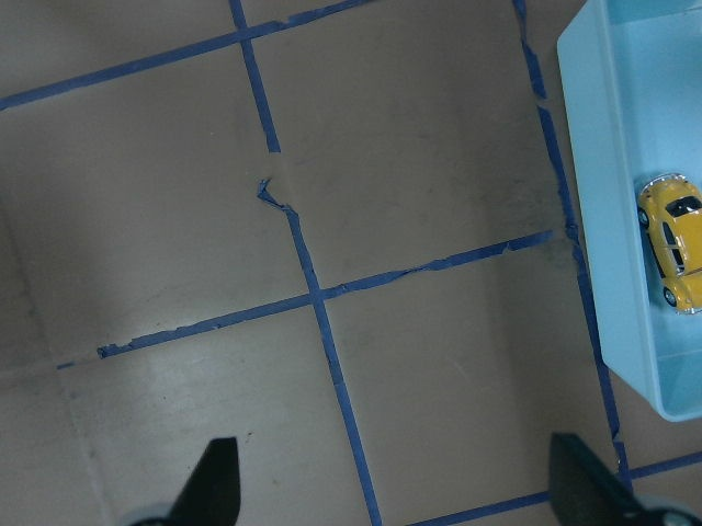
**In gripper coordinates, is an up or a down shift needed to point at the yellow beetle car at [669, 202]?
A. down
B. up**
B. up

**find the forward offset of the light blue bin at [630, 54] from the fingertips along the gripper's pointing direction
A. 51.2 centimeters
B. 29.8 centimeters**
B. 29.8 centimeters

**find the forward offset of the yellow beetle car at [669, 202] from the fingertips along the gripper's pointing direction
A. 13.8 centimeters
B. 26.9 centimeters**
B. 26.9 centimeters

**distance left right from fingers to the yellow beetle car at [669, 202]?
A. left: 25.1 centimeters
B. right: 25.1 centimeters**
B. right: 25.1 centimeters

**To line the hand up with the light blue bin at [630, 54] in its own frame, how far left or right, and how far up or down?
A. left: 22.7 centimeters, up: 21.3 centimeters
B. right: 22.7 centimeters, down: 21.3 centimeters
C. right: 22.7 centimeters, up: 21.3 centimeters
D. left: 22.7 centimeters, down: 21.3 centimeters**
C. right: 22.7 centimeters, up: 21.3 centimeters

